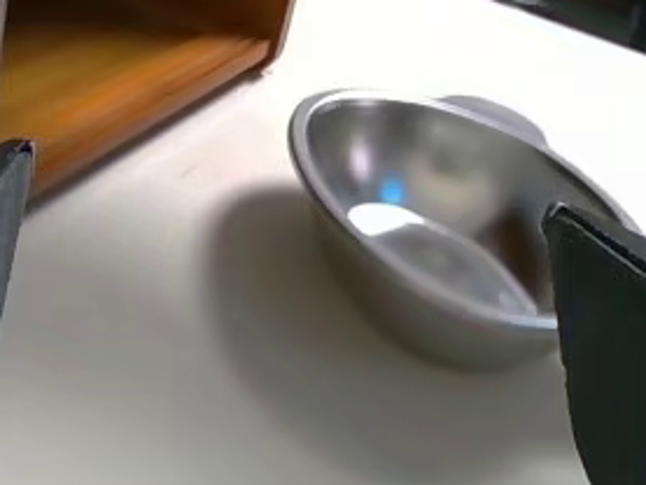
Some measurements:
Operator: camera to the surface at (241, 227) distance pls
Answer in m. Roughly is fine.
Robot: about 0.35 metres
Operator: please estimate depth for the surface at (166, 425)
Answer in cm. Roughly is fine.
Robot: about 27 centimetres
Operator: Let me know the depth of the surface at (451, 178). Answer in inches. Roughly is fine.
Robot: about 15 inches
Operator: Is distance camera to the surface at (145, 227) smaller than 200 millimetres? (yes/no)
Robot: no
